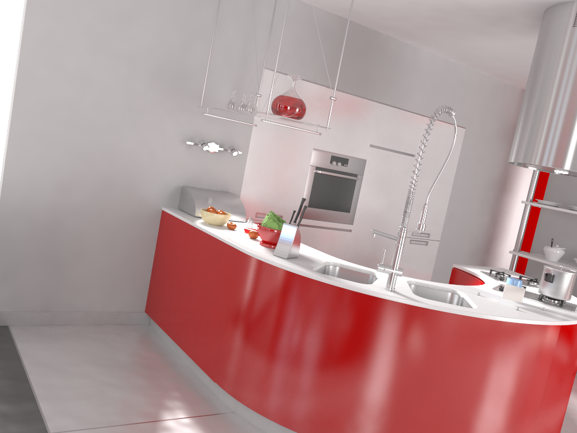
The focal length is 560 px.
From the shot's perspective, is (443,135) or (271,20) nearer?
(271,20)

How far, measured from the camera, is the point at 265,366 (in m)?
2.87

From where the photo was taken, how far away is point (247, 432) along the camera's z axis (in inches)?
113

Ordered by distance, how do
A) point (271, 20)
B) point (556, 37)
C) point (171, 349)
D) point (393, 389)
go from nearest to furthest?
point (393, 389) < point (556, 37) < point (171, 349) < point (271, 20)

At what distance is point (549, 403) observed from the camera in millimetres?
2871

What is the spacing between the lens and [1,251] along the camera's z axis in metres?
3.55

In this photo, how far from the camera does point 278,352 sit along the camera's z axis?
282cm

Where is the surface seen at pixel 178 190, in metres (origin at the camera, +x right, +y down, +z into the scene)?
(-0.80, -0.19, 4.11)

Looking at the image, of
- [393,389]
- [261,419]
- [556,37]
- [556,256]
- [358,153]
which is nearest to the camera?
[393,389]

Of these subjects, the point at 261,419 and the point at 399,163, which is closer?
the point at 261,419

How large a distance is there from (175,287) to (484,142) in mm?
3710

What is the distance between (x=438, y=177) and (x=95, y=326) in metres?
2.58

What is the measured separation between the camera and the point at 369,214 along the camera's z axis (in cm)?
516

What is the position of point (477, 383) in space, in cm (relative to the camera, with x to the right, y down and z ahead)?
(90, 79, 263)

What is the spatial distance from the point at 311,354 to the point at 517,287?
116 cm

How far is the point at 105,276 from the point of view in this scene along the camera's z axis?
394 cm

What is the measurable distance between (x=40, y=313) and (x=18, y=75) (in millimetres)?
1526

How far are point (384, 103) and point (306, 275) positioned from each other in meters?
2.71

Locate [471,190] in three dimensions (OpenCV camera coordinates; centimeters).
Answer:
(192, -28, 586)

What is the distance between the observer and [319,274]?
276 cm

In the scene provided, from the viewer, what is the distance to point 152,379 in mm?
3260

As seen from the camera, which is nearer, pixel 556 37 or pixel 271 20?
pixel 556 37

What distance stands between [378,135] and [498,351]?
277 cm
